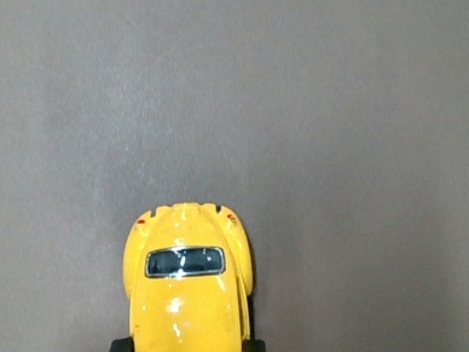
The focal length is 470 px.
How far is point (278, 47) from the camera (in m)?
0.19
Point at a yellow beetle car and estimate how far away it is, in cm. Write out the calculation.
Location: (186, 255)
Endpoints: (134, 341), (242, 341)
Apparent span = 242 - 134 = 108 px
Real span ≈ 3.5 cm
Depth = focal length * real span / apparent span = 470 * 3.5 / 108 = 15.2 cm
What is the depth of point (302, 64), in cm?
19.0
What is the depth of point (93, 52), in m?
0.19
